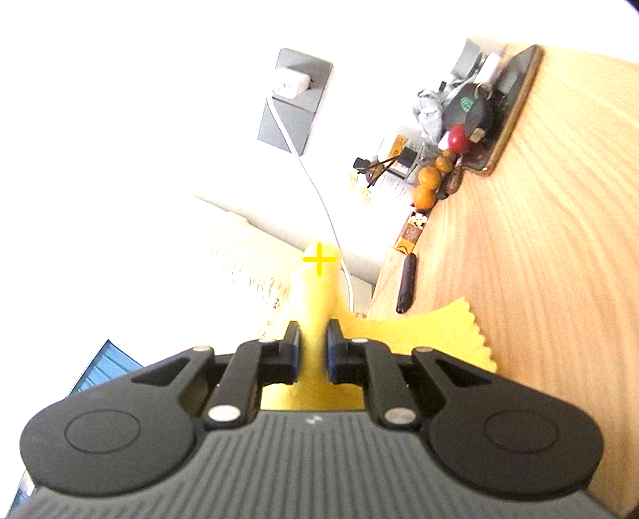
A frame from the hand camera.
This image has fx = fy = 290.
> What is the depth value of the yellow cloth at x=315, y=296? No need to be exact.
5 inches
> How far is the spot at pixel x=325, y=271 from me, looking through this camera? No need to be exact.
6 inches
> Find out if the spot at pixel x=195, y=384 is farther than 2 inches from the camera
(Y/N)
Y
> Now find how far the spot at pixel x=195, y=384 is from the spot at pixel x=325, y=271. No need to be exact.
4 inches
